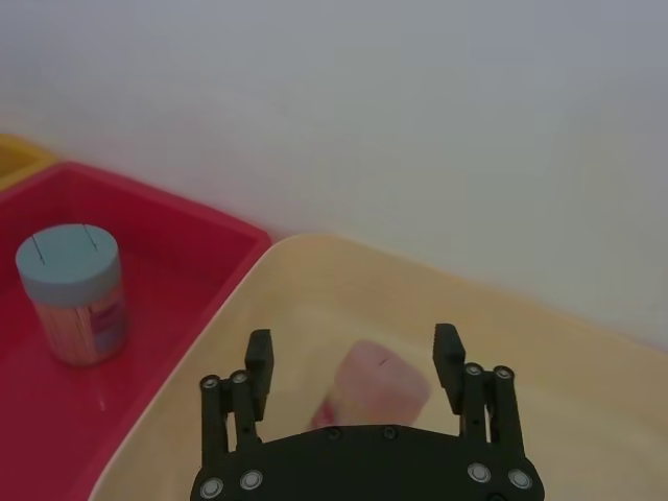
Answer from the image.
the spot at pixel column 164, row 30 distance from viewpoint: 26.2cm.
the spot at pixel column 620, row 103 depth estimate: 20.7cm.
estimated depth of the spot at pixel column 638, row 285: 25.8cm.
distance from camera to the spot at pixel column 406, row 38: 22.2cm.
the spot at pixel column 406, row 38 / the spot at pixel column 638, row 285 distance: 21.0cm.
